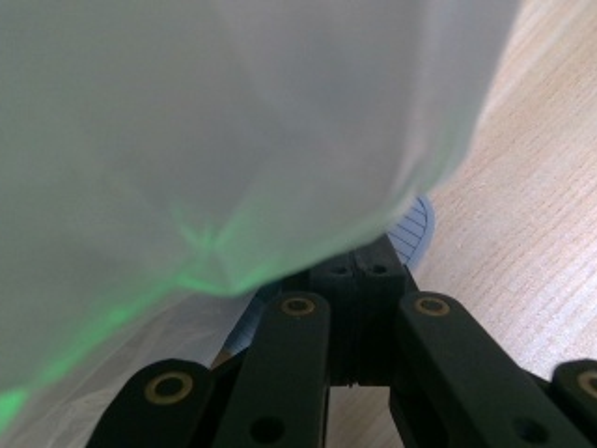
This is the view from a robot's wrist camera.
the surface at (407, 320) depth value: 0.066 m
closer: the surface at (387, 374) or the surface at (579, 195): The surface at (387, 374)
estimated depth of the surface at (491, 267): 0.111 m
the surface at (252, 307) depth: 0.106 m
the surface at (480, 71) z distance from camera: 0.134 m
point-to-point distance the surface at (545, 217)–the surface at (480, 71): 0.054 m
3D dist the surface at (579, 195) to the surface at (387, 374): 0.080 m
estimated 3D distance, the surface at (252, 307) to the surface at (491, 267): 0.067 m
